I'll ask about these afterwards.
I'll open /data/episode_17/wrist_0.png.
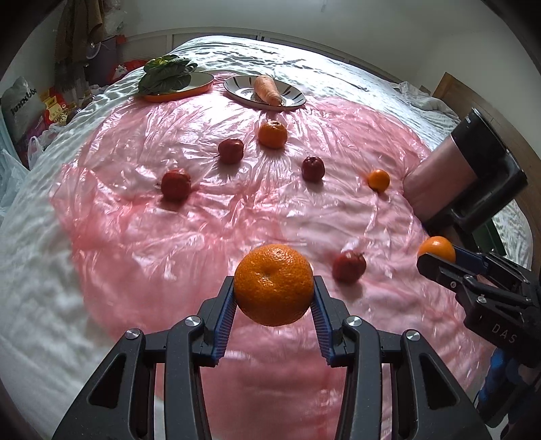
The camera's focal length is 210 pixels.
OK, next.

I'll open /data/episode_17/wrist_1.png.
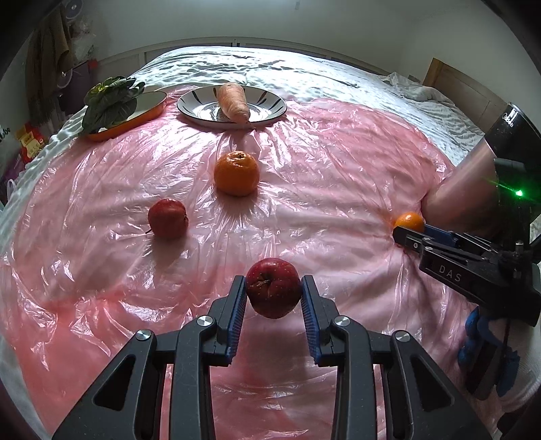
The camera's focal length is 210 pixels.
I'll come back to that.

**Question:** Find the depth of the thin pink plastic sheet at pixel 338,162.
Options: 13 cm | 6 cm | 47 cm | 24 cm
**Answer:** 24 cm

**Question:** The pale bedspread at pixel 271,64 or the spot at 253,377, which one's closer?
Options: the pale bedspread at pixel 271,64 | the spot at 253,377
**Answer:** the spot at 253,377

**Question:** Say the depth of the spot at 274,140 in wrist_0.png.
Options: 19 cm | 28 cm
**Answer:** 28 cm

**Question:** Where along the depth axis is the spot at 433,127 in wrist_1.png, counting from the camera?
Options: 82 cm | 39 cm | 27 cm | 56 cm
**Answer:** 56 cm

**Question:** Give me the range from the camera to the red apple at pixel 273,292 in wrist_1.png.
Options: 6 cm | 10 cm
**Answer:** 10 cm

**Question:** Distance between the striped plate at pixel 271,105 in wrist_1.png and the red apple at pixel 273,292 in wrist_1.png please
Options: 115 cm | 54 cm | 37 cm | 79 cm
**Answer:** 37 cm

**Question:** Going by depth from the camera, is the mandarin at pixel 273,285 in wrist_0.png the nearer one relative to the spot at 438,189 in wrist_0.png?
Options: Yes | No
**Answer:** Yes

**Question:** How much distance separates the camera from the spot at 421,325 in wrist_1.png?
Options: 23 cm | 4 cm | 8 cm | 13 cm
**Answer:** 13 cm

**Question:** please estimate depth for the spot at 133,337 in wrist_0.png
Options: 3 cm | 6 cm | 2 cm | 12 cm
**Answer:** 6 cm

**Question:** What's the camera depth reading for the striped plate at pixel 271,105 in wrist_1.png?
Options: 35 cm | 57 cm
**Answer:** 35 cm

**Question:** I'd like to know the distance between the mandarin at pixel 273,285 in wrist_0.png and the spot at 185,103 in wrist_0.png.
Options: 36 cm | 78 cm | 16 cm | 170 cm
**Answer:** 36 cm

